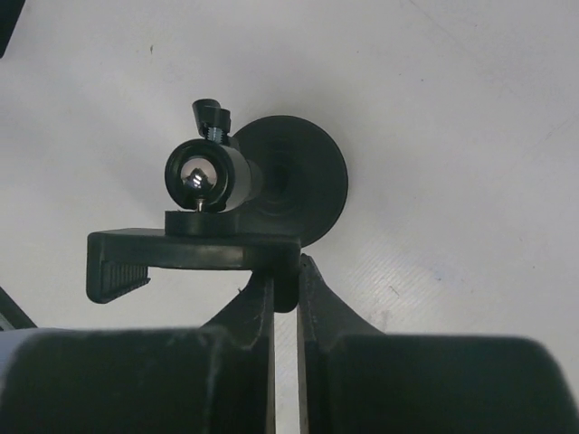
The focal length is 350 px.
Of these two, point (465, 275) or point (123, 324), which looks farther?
point (123, 324)

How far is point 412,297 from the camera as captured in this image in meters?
0.292

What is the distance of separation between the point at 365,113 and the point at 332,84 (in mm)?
37

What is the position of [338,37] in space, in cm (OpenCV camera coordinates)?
(4.0, -15.3, 29.1)

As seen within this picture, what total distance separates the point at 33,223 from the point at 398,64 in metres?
0.362

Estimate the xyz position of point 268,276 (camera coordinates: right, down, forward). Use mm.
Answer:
(-7, 18, 116)

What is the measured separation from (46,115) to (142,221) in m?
0.138

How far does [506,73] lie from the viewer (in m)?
0.275

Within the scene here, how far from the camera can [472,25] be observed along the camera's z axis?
0.277 m

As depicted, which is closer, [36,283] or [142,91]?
[142,91]

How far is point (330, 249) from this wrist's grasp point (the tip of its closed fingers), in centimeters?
15.4

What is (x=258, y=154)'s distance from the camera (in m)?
0.294

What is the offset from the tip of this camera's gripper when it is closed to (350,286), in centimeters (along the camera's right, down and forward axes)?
(5.2, 3.7, 14.9)

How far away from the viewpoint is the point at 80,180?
0.327 meters

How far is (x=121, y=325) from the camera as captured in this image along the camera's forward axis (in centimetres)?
32.7

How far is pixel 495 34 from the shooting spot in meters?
0.275

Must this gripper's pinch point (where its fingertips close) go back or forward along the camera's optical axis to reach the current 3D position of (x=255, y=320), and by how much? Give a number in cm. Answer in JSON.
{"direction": "back", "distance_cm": 6.8}

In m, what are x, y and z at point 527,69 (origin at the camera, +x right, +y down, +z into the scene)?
(0.185, -0.119, 0.273)

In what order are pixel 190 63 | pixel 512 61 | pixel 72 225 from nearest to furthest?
pixel 512 61 < pixel 190 63 < pixel 72 225

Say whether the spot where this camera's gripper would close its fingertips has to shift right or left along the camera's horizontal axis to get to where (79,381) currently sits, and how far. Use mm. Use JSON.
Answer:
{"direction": "left", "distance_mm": 18}

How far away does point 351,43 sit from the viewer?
29.0cm

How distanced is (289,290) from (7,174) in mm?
357

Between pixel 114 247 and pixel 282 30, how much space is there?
0.252m

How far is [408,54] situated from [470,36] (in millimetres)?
49

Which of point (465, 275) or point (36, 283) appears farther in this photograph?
point (36, 283)

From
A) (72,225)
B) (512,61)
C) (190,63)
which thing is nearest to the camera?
(512,61)

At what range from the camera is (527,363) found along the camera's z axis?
3.2 cm
